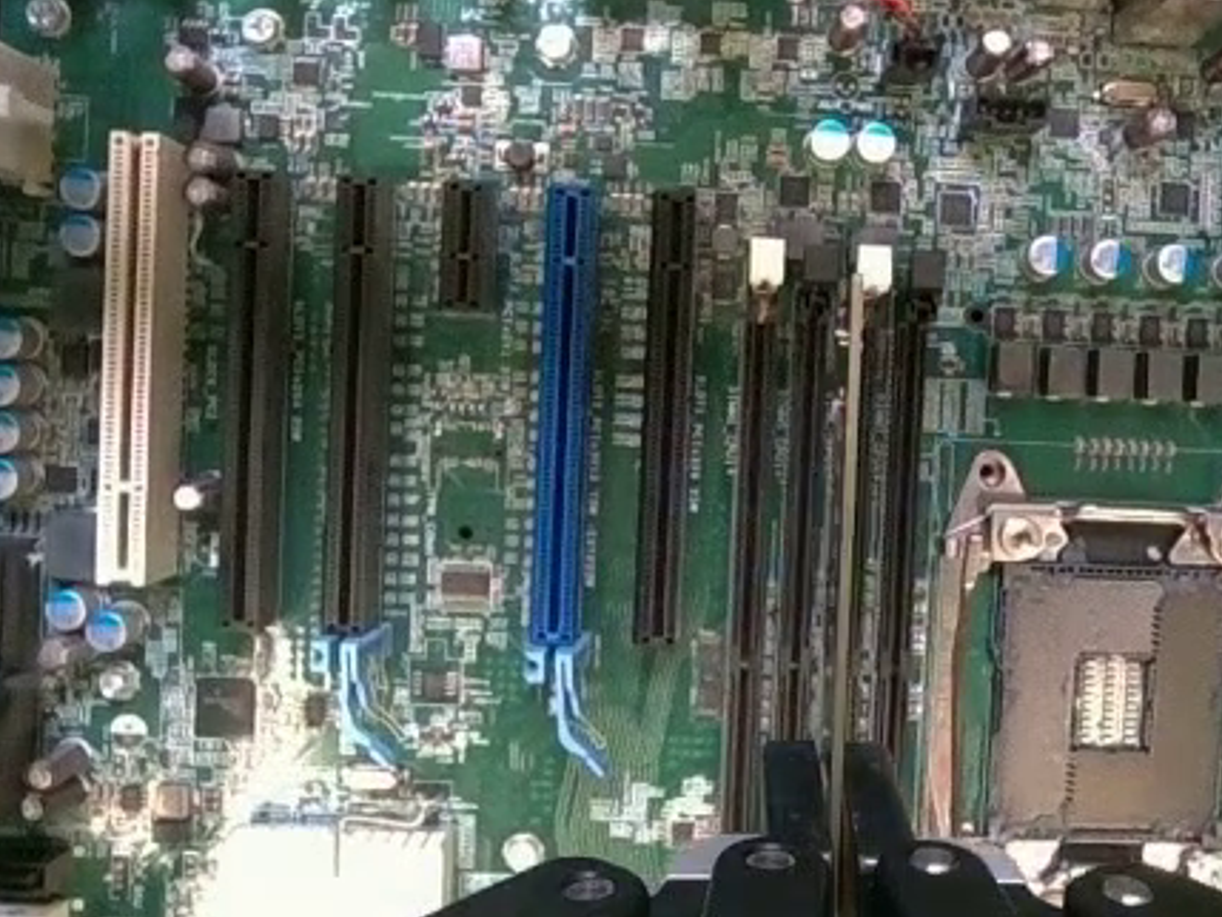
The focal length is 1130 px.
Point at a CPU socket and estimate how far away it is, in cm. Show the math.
Pixel: (1118, 693)
Edges: (1099, 844), (1118, 506)
Apparent size = √((1118 - 1099)² + (844 - 506)²) = 339 px
True size ≈ 7.1 cm
Depth = focal length · true size / apparent size = 1130 · 7.1 / 339 = 23.7 cm
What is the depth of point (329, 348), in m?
0.225
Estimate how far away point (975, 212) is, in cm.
23.1
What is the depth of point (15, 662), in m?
0.214
